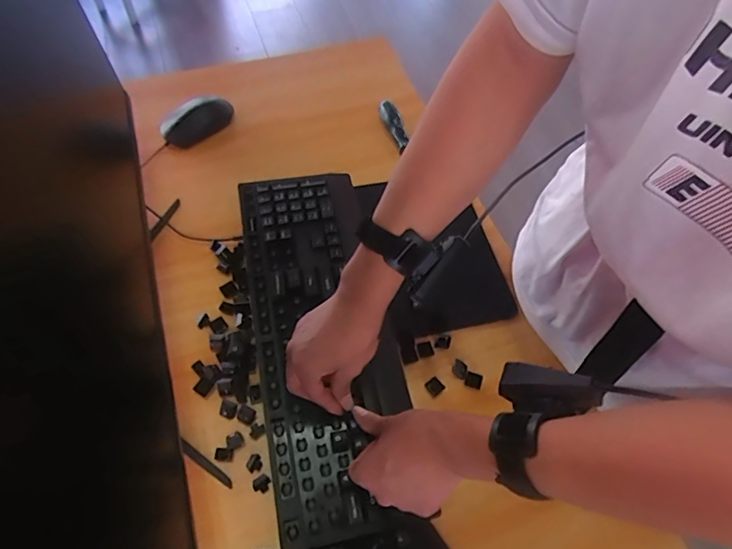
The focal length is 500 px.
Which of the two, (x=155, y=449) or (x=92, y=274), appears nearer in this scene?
(x=155, y=449)

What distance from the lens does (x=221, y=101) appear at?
2.387 feet

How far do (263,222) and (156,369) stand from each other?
0.694 feet

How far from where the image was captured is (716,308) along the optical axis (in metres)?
0.257

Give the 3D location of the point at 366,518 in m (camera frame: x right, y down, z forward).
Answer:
(0.001, 0.228, 0.462)

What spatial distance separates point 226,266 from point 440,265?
28.1 centimetres

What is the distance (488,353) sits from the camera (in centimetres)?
57.2

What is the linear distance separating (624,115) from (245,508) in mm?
458

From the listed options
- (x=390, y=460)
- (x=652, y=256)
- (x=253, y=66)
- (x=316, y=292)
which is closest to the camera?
(x=652, y=256)

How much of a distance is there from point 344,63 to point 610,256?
24.91 inches

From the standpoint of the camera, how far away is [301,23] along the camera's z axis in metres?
1.856

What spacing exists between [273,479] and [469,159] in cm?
35.0

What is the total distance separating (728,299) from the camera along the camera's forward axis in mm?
250

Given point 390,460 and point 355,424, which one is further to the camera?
point 355,424

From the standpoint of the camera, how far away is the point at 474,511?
487 mm

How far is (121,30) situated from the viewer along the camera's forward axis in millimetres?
1869

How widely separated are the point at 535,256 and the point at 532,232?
2.7 centimetres

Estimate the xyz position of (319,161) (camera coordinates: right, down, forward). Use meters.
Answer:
(-0.067, -0.162, 0.707)

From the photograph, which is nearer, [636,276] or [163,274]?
[636,276]

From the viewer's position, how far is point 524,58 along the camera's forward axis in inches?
14.19

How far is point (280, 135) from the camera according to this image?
72.1 cm

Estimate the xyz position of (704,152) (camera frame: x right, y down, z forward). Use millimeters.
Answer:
(163, -58, 238)

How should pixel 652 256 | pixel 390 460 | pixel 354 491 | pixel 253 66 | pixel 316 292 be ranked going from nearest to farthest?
pixel 652 256 < pixel 390 460 < pixel 354 491 < pixel 316 292 < pixel 253 66
